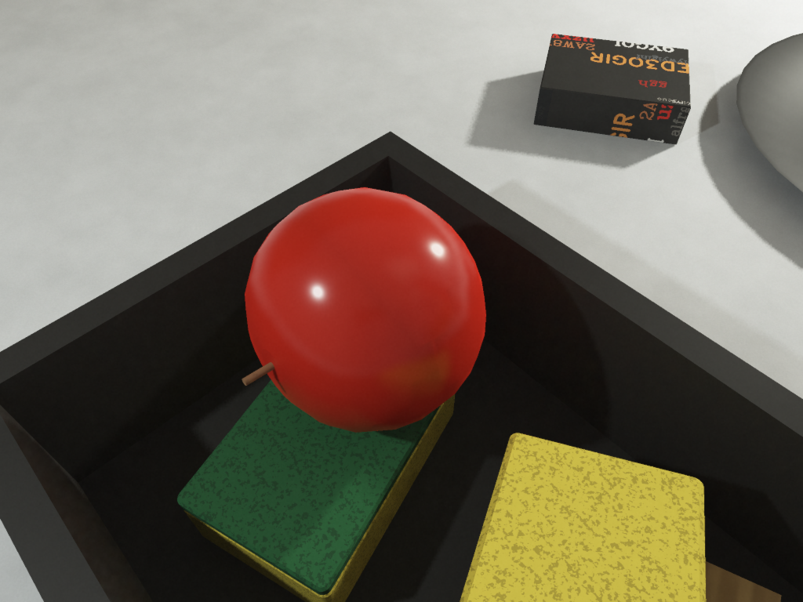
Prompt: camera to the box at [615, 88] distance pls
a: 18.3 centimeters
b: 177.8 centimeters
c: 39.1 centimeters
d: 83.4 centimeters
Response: c: 39.1 centimeters

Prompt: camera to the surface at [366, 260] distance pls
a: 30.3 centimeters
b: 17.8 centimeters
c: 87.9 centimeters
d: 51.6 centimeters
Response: b: 17.8 centimeters

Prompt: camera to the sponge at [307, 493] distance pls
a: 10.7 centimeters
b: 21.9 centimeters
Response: b: 21.9 centimeters

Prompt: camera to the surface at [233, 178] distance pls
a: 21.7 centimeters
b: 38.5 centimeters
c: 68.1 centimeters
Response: b: 38.5 centimeters

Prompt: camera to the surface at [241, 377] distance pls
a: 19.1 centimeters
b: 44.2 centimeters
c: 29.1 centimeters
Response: c: 29.1 centimeters

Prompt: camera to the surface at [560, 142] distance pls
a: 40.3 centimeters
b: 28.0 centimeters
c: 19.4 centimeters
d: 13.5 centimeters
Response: a: 40.3 centimeters

